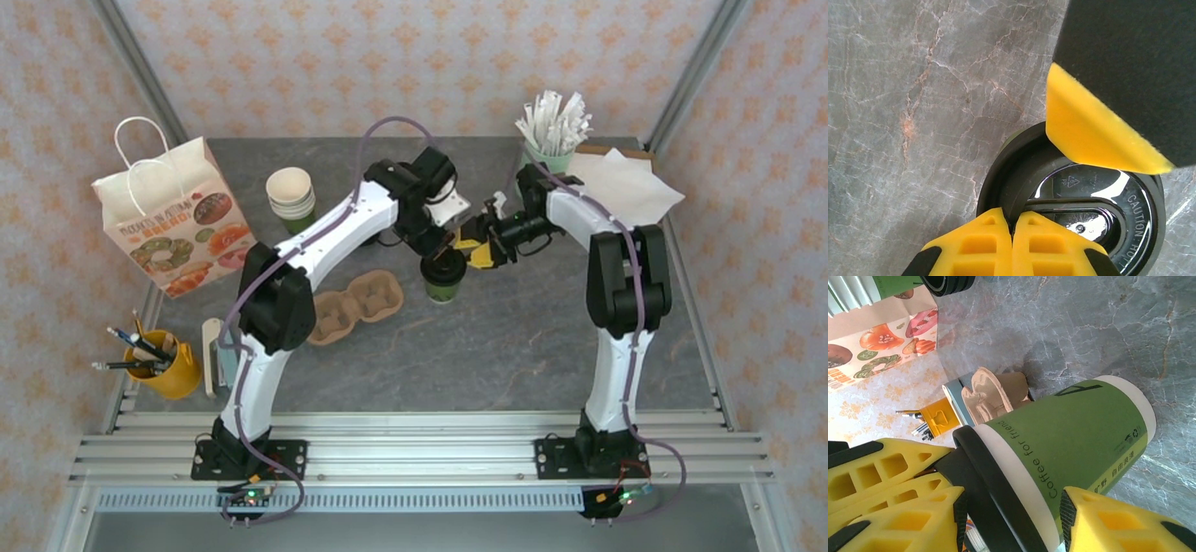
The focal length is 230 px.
- The distance from the gripper fingertips to the cup at [1075, 432] is what? Answer in millimetres. Reply in plain English.
- Estimated at 46mm.
